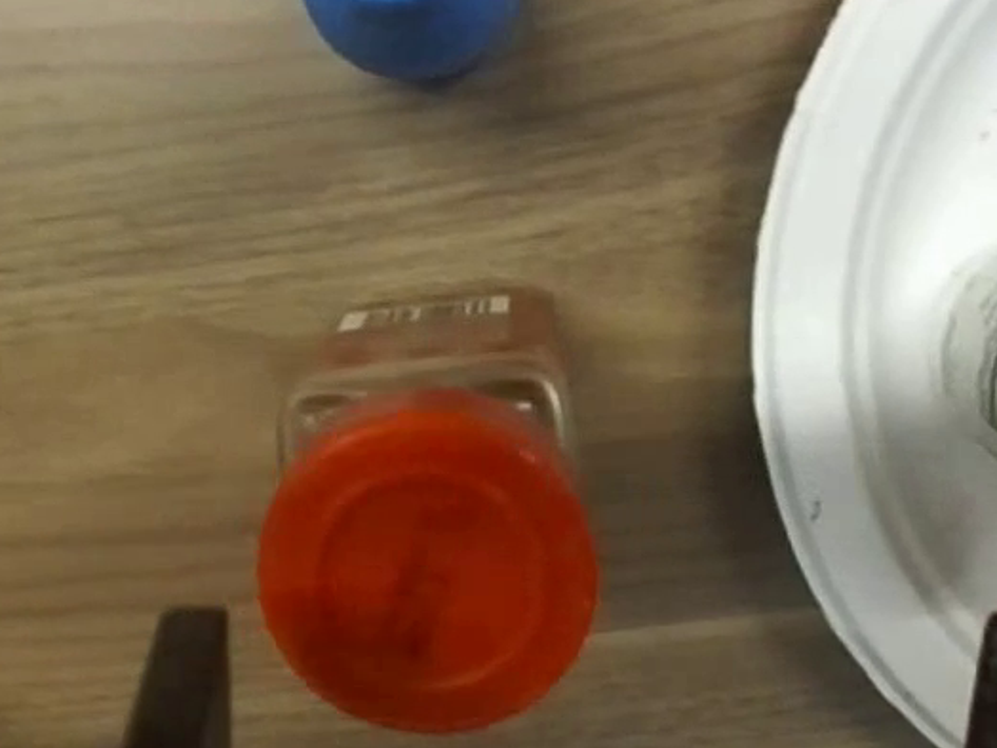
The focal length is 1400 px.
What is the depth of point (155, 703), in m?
0.13
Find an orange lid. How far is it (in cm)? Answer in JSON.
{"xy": [425, 531], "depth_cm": 17.3}
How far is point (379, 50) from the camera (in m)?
0.19
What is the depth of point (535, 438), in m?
0.18
